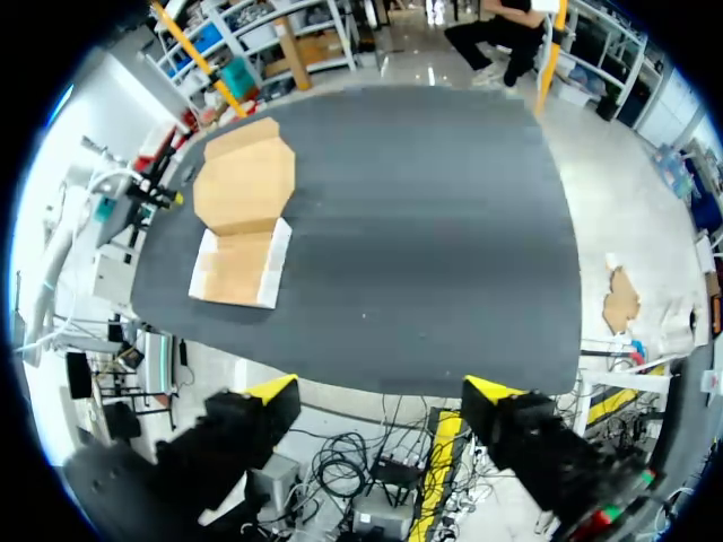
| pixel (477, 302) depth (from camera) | 31.0 cm |
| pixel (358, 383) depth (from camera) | 31.3 cm |
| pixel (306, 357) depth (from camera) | 33.2 cm |
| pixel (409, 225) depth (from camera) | 35.2 cm |
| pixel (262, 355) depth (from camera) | 34.5 cm |
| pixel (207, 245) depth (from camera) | 38.6 cm |
